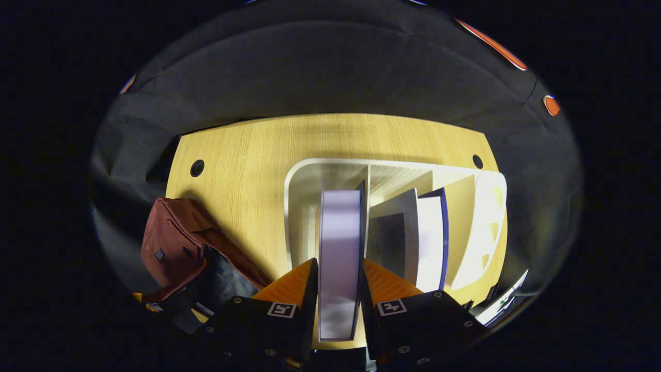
Depth to the book seen at [338, 248], please. [cm] Answer: Roughly 12.4 cm.
I'd like the distance from the camera to the spot at [397, 211]. [cm] Answer: 14.1 cm, roughly.
need distance the spot at [271, 198] to the book seen at [338, 248]
[cm] Answer: About 25.7 cm.
how far away is the spot at [310, 166] from the spot at [361, 124]
[cm] Answer: Just about 29.1 cm.
The spot at [301, 198] — depth in cm? Answer: Somewhere near 24.6 cm.
Pick the farther one: the spot at [310, 166] or the spot at [271, 198]. Answer: The spot at [271, 198], by depth.
Say which is nearer to the lens: the spot at [361, 124] or the spot at [218, 92]. Answer: The spot at [218, 92] is closer to the camera.
Estimate the distance that separates the spot at [397, 211] and the spot at [218, 92]. [cm] Answer: Somewhere around 34.2 cm.
